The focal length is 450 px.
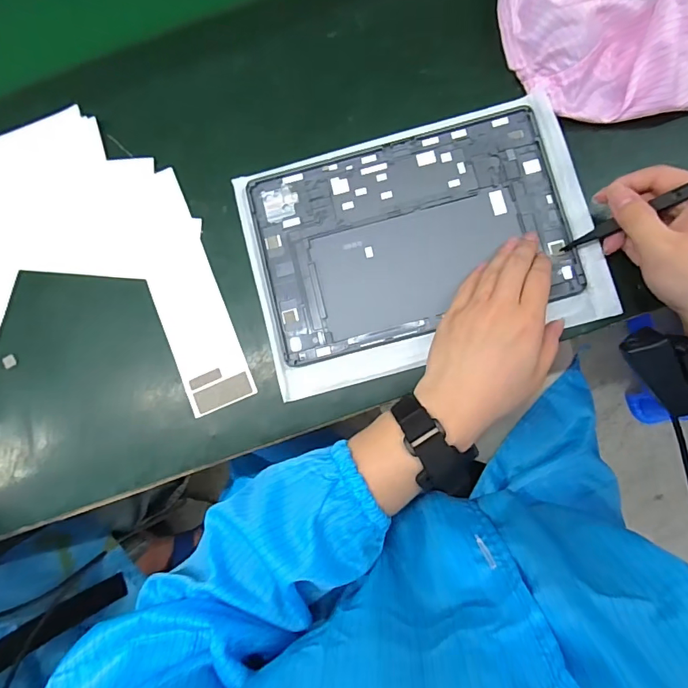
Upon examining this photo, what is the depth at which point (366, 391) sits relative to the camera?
378mm

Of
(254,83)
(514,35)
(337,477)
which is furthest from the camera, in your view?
(254,83)

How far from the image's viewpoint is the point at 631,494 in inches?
38.96

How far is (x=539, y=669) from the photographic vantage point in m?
0.205

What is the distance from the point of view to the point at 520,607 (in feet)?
0.782

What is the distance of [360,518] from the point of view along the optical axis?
0.305m

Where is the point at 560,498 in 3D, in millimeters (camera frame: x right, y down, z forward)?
(236, 166, 472)

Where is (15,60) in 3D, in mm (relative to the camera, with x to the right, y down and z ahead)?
(-296, -260, 431)

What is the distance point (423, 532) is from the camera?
1.086ft

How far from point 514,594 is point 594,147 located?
0.358 meters

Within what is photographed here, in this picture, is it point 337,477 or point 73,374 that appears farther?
point 73,374

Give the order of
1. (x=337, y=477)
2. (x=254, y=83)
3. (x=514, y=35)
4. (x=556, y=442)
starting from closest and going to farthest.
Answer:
(x=337, y=477) < (x=514, y=35) < (x=254, y=83) < (x=556, y=442)

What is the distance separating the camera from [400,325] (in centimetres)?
37.3

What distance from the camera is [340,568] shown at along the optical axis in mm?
299

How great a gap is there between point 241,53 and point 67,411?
366 millimetres

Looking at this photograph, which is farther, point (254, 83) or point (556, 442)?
point (556, 442)

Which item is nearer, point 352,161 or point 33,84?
point 352,161

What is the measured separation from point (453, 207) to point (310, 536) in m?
0.277

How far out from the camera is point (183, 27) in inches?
17.38

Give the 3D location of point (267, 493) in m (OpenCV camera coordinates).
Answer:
(-0.049, 0.099, 0.314)

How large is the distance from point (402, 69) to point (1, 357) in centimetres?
44.6

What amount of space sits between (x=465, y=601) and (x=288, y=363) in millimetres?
215

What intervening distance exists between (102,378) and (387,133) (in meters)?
0.332
